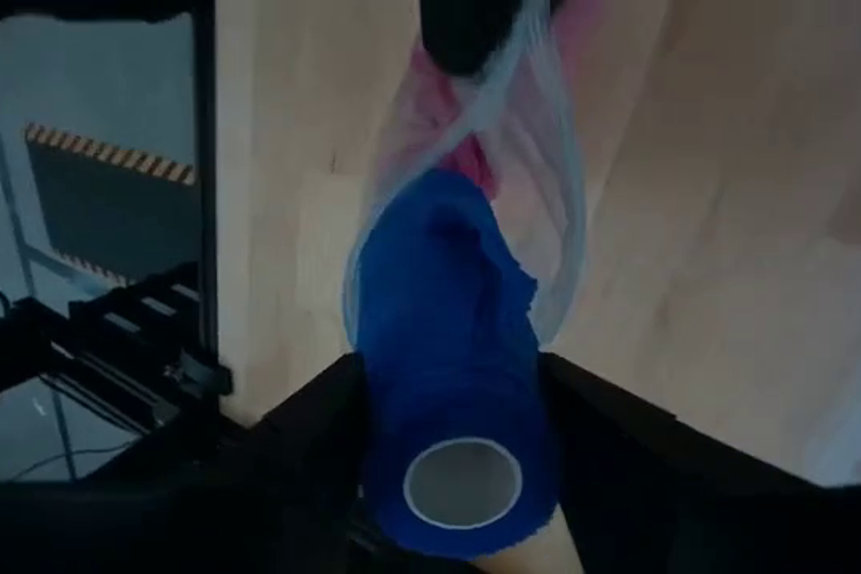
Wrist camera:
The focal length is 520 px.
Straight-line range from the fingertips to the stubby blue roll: 2.4 cm.
